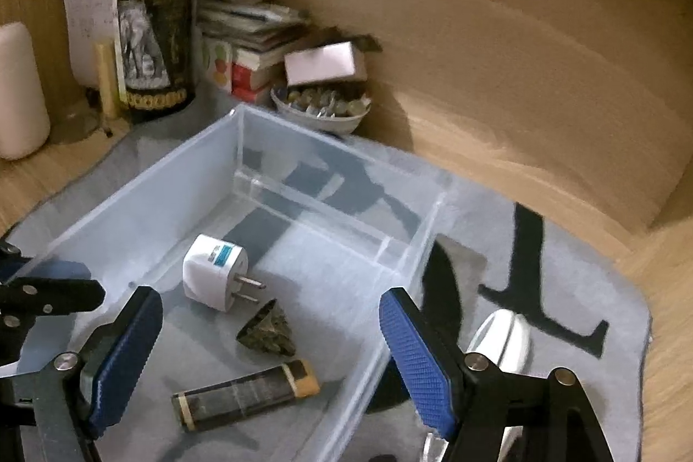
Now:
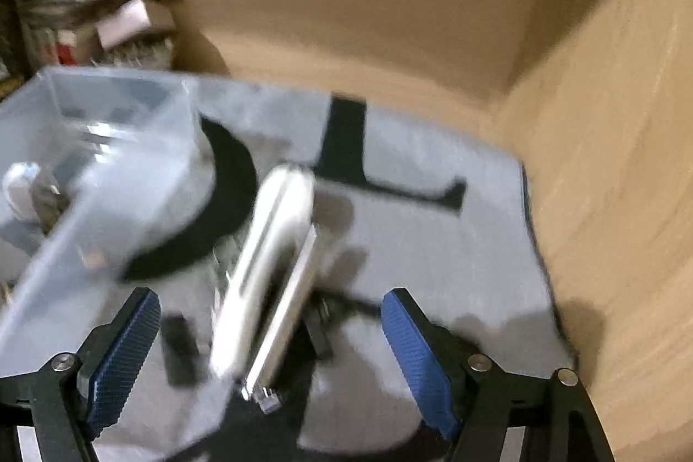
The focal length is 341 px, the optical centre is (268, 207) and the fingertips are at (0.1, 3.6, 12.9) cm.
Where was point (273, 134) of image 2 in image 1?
[472, 247]
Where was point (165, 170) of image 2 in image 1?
[375, 276]
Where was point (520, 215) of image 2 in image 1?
[638, 363]
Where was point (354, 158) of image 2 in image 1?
[534, 288]
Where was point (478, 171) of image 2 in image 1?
[619, 315]
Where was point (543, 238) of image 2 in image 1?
[648, 389]
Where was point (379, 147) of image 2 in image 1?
[553, 278]
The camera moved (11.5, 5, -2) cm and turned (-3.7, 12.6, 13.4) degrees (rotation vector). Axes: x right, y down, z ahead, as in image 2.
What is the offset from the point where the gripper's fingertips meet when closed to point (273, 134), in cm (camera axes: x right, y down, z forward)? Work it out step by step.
Same point in image 1: (472, 247)
Lens distortion: too large to triangulate
Depth by eye ≈ 31.7 cm
Right of the camera ≈ 0.5 cm
Down from the camera ≈ -7.0 cm
Offset = (right, down, depth) − fingertips = (0.5, -7.0, 31.7) − (0.1, 3.6, 12.9) = (0.4, -10.6, 18.8) cm
Is that point where the fingertips would close? no
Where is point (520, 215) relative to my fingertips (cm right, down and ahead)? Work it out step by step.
Same point in image 1: (638, 363)
Lens distortion: too large to triangulate
Depth by eye ≈ 25.1 cm
Right of the camera ≈ 23.3 cm
Down from the camera ≈ 0.7 cm
Offset = (right, down, depth) − fingertips = (23.3, 0.7, 25.1) − (0.1, 3.6, 12.9) = (23.2, -2.9, 12.2) cm
Is that point where the fingertips would close? no
